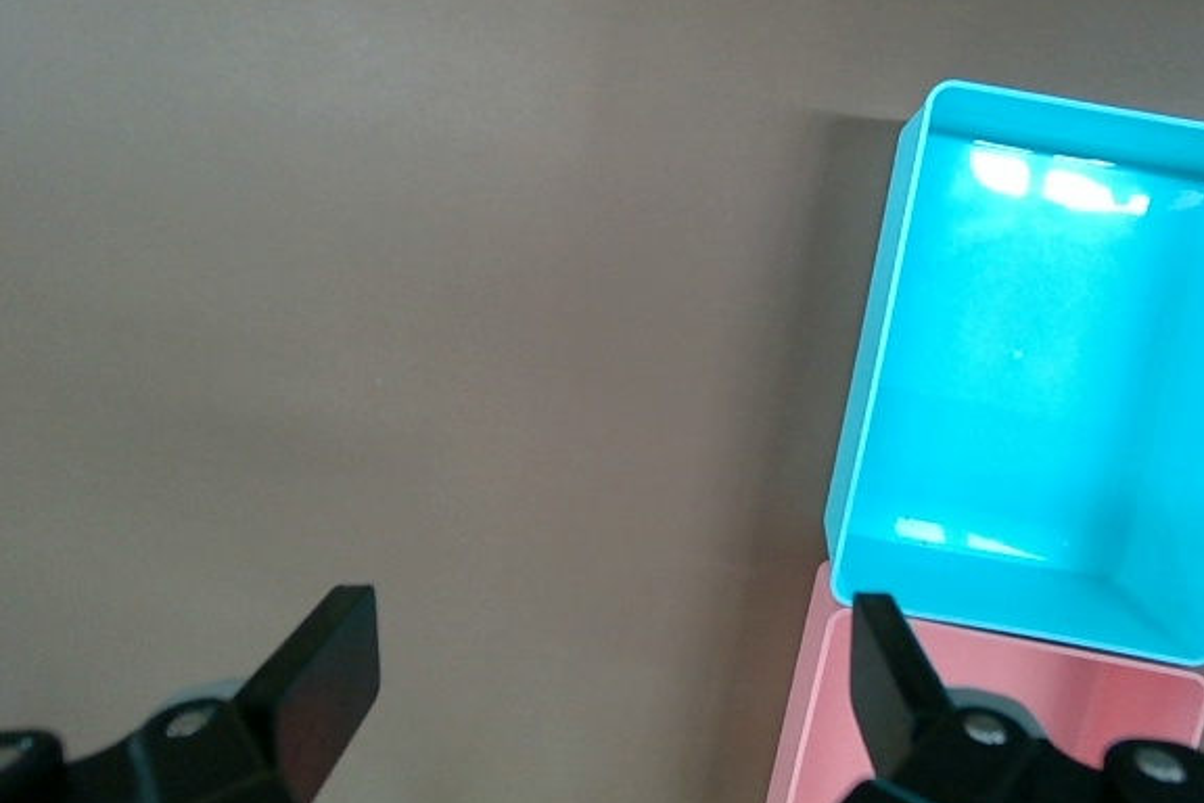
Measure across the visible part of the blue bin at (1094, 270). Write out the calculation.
Physical size ≈ 32.4 cm
Edge pixels: (1024, 635), (1128, 112)
Size in pixels = √((1128 − 1024)² + (635 − 112)²) = 533 px
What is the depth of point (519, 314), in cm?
58.4
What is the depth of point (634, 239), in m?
0.575
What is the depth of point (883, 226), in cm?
55.6
